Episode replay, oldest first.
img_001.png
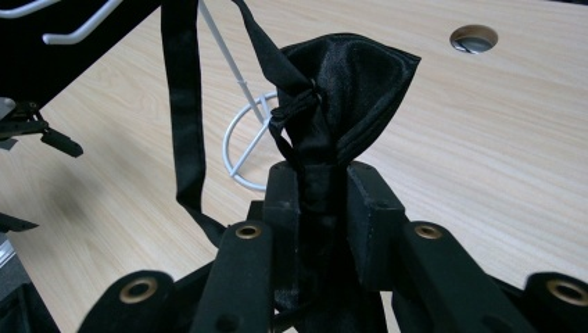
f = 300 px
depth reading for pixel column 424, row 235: 0.071 metres
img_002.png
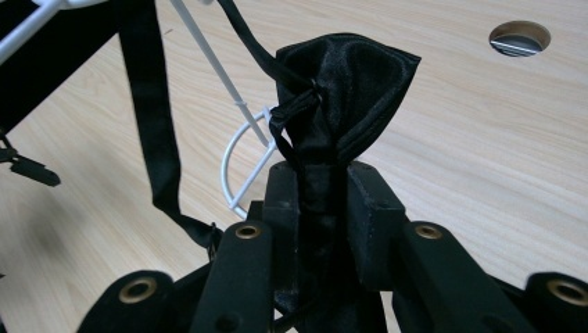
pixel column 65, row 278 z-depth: 0.304 metres
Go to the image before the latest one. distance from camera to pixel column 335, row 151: 0.099 metres
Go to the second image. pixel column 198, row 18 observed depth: 0.456 metres
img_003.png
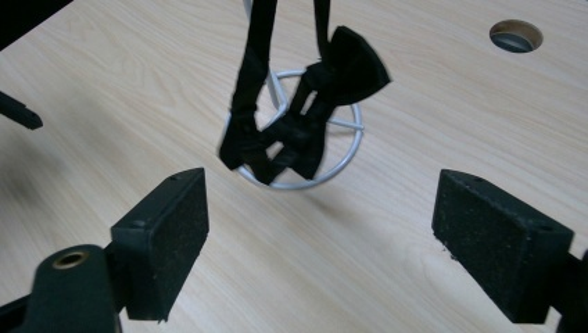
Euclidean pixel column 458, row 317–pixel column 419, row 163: 0.121 metres
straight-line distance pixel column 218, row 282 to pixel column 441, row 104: 0.256 metres
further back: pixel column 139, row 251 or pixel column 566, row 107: Pixel column 566, row 107
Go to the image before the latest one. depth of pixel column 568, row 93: 0.246 metres
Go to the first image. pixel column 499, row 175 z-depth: 0.259 metres
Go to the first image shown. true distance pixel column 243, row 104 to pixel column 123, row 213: 0.193 metres
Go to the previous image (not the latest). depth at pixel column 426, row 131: 0.266 metres
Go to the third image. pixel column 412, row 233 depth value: 0.237 metres
